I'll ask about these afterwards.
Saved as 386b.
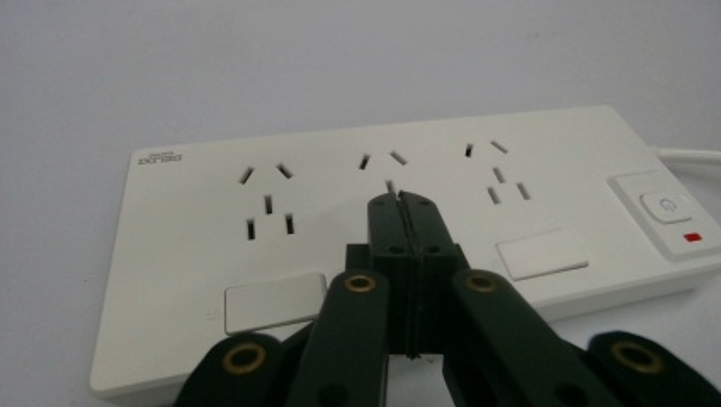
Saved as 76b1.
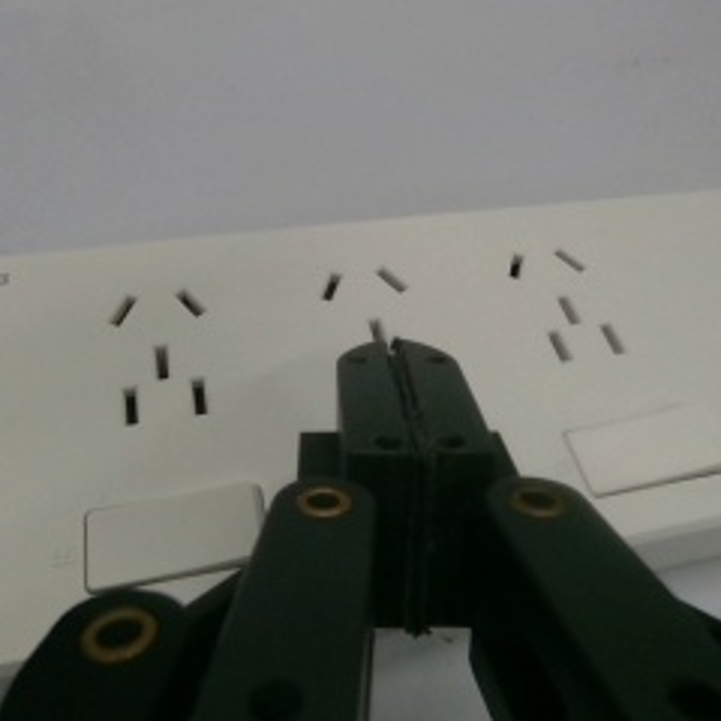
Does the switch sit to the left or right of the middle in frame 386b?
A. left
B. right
B
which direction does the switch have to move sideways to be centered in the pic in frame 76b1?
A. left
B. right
A
